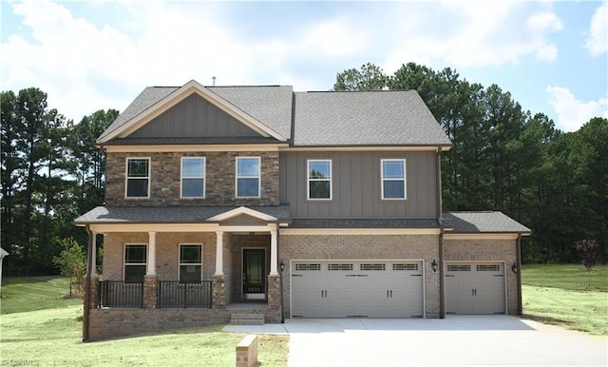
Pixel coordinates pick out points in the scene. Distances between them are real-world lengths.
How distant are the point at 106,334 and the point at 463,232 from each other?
1283 centimetres

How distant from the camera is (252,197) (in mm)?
19875

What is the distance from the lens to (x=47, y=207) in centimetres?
4581

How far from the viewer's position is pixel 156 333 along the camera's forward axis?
16.8m

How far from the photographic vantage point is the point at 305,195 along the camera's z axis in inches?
791

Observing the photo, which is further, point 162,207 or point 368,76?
point 368,76

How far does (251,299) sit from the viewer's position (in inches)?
812

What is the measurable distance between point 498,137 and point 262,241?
3086 centimetres

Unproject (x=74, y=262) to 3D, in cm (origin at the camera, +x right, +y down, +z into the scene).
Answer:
(-1257, 435, 3005)

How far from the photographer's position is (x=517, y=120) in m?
45.8

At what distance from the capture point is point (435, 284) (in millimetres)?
19312

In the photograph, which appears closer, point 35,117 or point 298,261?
point 298,261

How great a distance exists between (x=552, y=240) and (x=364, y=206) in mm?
33574

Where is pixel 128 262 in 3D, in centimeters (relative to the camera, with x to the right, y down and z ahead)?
(-631, 286, 1975)

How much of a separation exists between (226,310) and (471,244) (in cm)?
939

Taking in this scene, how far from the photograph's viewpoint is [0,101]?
43031 millimetres

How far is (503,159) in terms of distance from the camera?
45.5 m

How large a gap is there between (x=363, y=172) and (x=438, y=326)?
19.9 feet

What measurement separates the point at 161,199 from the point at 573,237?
39.2 m

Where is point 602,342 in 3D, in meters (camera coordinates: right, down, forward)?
(7.95, 4.23, 14.59)
